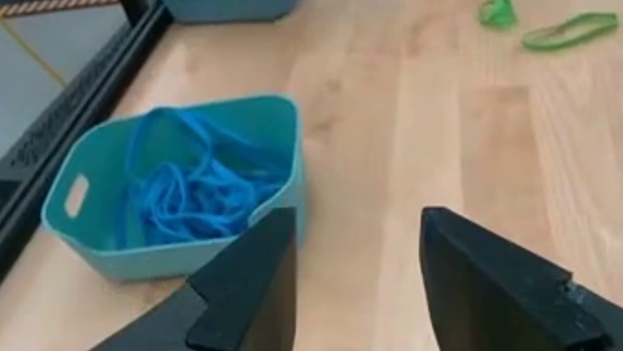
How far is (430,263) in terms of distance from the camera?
0.341 ft

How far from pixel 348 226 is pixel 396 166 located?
5.8cm

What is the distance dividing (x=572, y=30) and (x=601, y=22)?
0.078 ft

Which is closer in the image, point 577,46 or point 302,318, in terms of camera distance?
point 302,318

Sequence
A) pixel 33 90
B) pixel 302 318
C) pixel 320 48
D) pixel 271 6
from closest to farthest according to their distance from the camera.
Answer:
pixel 302 318
pixel 320 48
pixel 271 6
pixel 33 90

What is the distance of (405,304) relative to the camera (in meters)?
0.32

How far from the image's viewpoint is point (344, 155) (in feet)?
1.38

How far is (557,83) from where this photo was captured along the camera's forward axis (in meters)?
0.42

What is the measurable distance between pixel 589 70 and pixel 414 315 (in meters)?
0.24

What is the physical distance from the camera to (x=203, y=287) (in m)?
0.07

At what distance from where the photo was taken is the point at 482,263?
0.08 meters

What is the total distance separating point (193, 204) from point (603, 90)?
289mm

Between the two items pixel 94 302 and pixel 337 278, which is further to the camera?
pixel 94 302

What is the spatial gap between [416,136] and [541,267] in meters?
0.34

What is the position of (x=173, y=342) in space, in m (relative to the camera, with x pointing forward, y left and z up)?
(0.061, 0.014, -0.017)

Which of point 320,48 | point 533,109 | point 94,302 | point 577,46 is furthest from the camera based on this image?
point 320,48

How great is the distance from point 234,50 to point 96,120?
0.14 metres

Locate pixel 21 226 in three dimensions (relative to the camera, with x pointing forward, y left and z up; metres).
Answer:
(0.424, 0.207, -0.036)

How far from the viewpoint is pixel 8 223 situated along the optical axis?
1.379 ft

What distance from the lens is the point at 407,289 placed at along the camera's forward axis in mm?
330

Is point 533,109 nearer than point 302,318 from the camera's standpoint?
No

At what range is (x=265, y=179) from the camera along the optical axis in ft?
1.30

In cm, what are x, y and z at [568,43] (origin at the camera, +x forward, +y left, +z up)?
(45.4, -19.8, 10.2)
